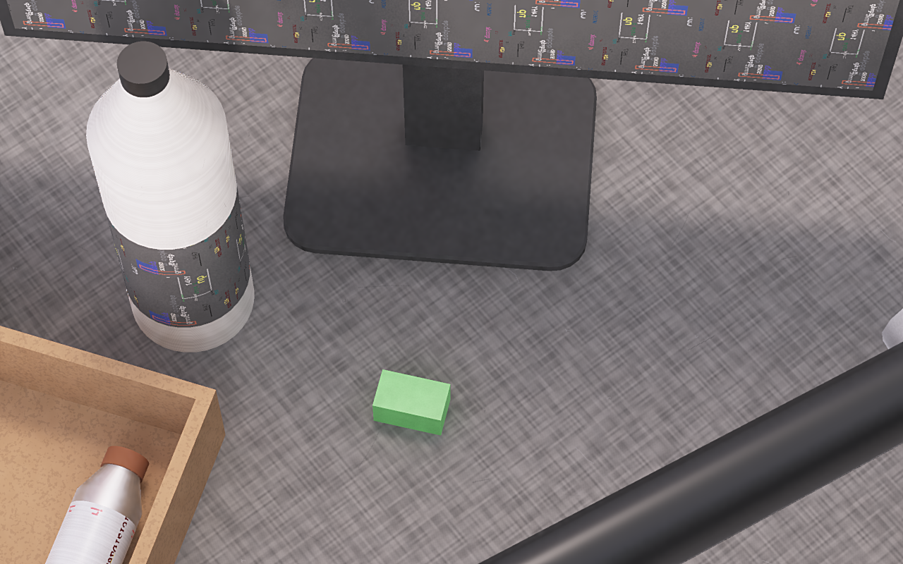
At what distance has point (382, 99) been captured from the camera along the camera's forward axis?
5.753ft

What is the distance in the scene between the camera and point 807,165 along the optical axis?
5.707ft

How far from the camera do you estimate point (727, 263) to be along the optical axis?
5.586ft

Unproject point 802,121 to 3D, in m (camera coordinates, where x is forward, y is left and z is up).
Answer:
(1.757, -0.260, 0.119)

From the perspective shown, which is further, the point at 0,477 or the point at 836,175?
the point at 836,175

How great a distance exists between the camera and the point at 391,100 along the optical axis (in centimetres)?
175.3

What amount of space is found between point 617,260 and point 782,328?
12.7 centimetres

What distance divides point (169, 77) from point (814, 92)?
1.487 feet

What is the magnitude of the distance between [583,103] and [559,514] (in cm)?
32.3

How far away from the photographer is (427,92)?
1.67 m

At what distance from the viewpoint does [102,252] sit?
1.71 metres

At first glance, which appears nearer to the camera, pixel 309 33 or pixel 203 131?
pixel 203 131

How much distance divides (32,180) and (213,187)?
0.942ft

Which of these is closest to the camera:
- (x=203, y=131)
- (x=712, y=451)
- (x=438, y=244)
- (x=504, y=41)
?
(x=712, y=451)

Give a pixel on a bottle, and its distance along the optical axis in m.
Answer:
[171,202], 1.479 m

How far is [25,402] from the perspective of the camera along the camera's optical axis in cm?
165.0

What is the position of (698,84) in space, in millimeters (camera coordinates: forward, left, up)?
(1611, -168, 134)

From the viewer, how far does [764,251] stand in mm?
1707
